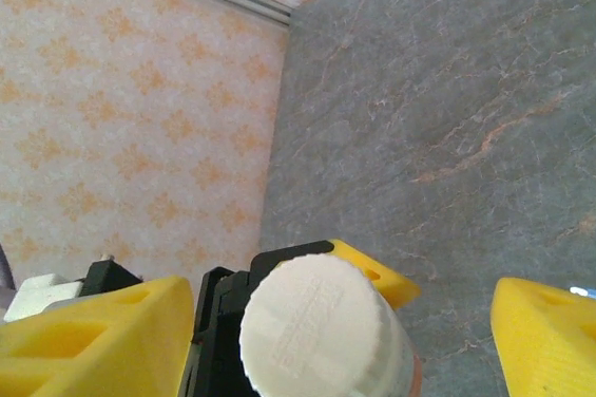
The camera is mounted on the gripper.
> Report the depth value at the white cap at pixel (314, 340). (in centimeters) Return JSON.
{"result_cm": 10.8}
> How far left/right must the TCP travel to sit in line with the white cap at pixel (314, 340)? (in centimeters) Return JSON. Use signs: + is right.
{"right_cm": -0.7}
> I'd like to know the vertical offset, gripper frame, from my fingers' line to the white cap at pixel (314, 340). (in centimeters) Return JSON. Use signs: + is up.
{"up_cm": -2.2}
